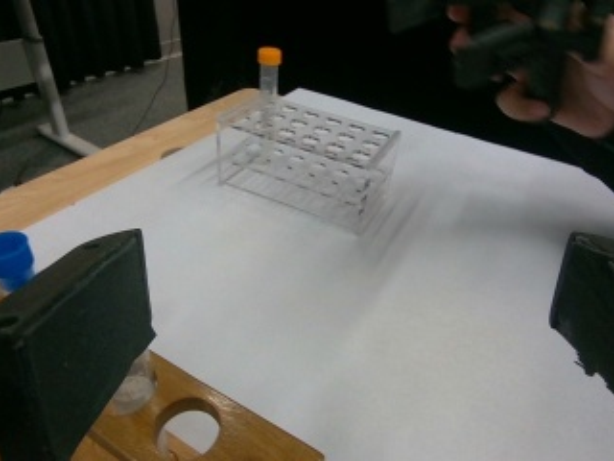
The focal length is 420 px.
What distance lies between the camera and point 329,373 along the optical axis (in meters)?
0.26

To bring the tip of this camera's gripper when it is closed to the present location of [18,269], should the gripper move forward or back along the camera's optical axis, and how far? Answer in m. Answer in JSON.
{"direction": "forward", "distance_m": 0.043}

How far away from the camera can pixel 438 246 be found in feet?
1.22

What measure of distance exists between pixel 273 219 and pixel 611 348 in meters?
0.32

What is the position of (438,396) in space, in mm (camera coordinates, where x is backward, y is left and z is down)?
(-256, -82, 103)

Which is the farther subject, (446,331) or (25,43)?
(25,43)

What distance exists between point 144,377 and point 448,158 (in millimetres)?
447

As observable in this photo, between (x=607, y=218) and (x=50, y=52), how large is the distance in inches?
92.97

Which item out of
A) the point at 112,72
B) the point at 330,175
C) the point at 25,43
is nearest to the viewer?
the point at 330,175

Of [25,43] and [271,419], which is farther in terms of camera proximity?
[25,43]

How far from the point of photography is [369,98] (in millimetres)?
1118

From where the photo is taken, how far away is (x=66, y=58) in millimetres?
2076

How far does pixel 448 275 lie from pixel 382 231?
7.2 cm

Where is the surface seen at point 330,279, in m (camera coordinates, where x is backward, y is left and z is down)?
(-0.330, -0.019, 0.039)

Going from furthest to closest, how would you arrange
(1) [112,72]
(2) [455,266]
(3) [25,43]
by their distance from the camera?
(1) [112,72]
(3) [25,43]
(2) [455,266]

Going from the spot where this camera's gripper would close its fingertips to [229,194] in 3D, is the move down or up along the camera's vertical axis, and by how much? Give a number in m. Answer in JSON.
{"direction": "up", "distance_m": 0.042}

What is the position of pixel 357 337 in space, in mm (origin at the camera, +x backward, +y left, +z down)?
(-287, -35, 74)

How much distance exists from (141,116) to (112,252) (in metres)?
2.12

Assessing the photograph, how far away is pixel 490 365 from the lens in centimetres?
27.7

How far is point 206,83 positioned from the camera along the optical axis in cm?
153.9

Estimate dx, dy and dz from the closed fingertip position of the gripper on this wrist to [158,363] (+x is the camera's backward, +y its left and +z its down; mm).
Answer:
(-50, 69, 45)

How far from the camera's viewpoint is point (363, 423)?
0.24 m

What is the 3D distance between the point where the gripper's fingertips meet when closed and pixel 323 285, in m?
0.21

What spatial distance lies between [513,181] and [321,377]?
349mm

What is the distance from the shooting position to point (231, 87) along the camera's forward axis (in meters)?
1.57

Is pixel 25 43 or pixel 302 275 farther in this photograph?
pixel 25 43

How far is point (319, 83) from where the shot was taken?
4.075 ft
